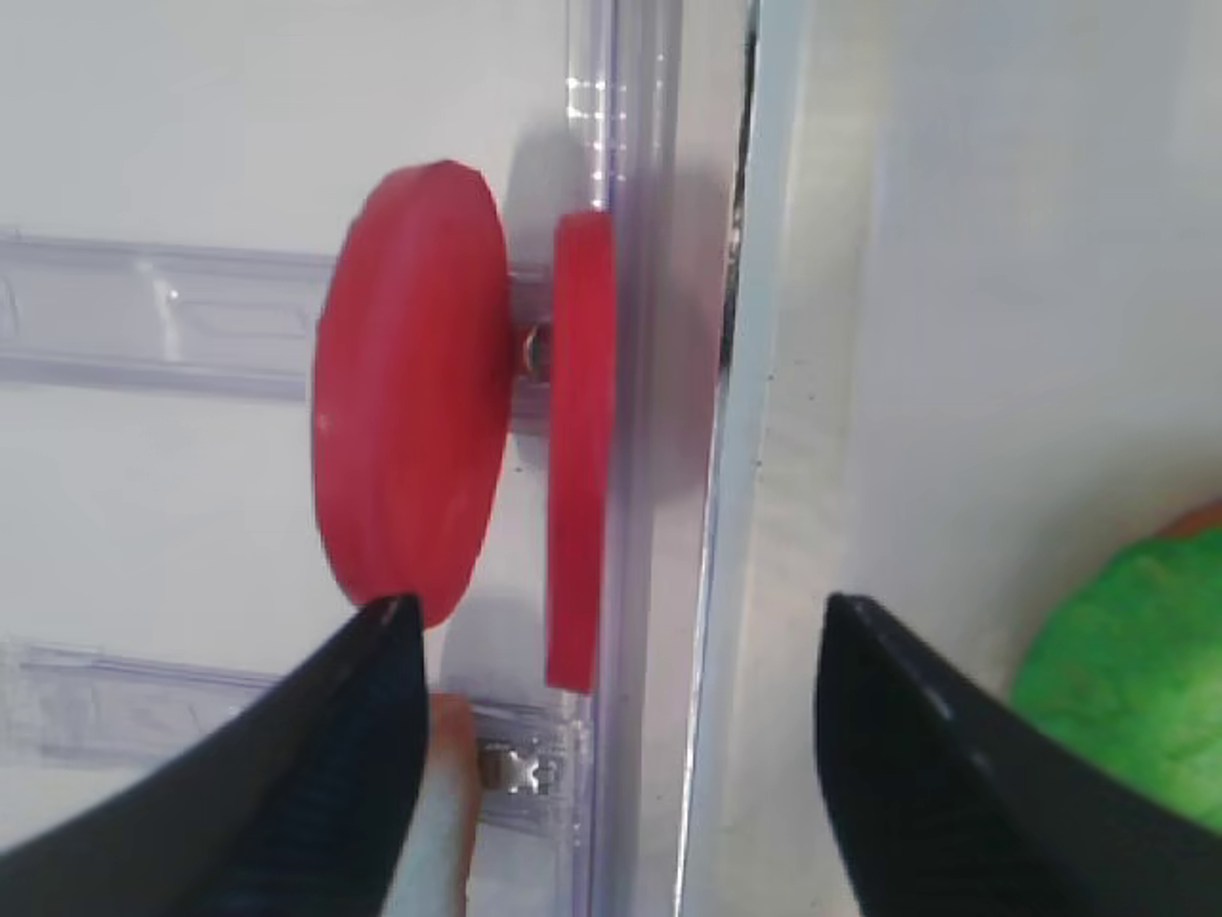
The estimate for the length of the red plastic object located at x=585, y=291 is 7.3 centimetres.
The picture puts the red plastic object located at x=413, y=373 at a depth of 13.7 centimetres.
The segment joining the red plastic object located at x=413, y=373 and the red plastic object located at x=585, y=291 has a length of 2.8 centimetres.
